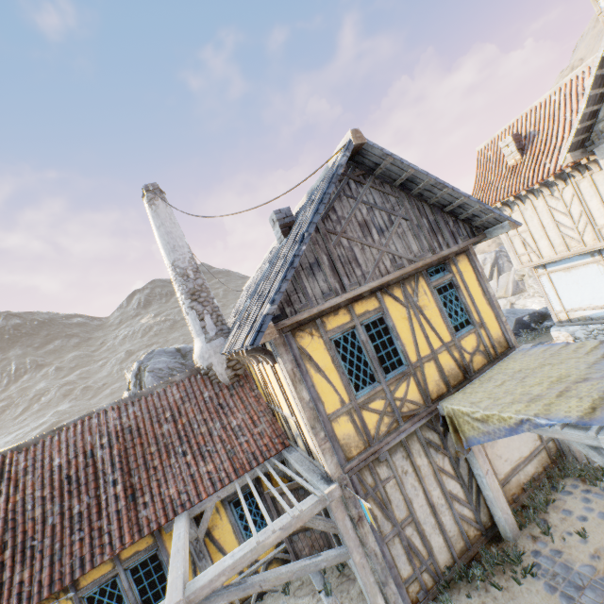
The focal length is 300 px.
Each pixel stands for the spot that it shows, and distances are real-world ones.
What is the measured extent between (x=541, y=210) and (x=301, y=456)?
12.6 m

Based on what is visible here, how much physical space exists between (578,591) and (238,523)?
6768 mm

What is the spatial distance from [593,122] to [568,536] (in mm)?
10565

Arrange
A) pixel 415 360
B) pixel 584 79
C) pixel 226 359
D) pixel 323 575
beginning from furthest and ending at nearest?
1. pixel 584 79
2. pixel 226 359
3. pixel 323 575
4. pixel 415 360

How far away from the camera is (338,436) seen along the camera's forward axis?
5.73 meters

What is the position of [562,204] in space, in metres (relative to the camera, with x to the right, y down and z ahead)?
(9.46, -3.56, 10.99)

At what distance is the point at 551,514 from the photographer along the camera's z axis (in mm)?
6395

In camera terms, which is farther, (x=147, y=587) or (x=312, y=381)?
(x=147, y=587)

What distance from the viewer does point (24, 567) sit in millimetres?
6246

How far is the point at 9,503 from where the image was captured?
707 cm

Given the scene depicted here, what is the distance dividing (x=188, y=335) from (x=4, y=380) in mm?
40797

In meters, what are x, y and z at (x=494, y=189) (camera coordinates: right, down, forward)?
(8.28, -4.84, 12.96)

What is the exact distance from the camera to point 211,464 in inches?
302

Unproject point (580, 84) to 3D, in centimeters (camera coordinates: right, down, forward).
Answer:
(971, -757, 1052)

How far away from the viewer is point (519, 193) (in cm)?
1209

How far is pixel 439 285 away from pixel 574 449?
16.6 feet

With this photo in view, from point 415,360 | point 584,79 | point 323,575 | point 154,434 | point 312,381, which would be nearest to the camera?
point 312,381

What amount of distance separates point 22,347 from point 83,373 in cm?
2731

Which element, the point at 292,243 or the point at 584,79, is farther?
the point at 584,79

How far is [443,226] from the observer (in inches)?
286

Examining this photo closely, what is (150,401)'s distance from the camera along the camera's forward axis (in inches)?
356

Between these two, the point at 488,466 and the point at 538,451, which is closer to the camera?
the point at 488,466

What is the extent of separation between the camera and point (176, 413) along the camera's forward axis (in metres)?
8.80
